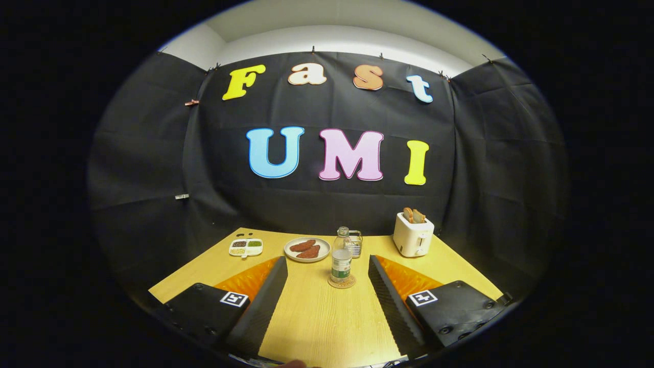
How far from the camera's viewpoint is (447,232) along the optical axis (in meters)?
1.015

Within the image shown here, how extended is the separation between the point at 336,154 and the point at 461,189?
0.934m

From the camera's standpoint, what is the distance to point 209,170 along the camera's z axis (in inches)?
32.90

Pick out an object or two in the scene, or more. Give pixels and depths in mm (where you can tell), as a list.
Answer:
- divided condiment tray [246,247]: 641 mm
- plate [307,249]: 694 mm
- white toaster [414,234]: 572 mm
- wooden table [327,317]

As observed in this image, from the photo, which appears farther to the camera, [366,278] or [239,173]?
[239,173]

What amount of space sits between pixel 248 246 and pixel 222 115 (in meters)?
0.896

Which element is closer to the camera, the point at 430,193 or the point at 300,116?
the point at 300,116

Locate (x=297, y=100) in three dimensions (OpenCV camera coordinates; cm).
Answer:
(-19.8, -59.5, 82.2)

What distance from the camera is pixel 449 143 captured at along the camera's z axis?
0.922 metres

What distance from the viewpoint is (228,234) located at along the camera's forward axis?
0.909m

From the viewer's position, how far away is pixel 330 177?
0.875 metres

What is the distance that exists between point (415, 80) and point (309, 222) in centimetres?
134.2

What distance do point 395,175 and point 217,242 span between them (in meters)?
1.245

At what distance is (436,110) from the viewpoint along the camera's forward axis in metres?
0.887

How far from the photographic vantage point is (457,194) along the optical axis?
0.963 metres

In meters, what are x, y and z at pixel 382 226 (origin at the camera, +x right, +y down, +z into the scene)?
(0.302, 0.237, 0.930)

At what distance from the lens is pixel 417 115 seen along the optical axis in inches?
34.85
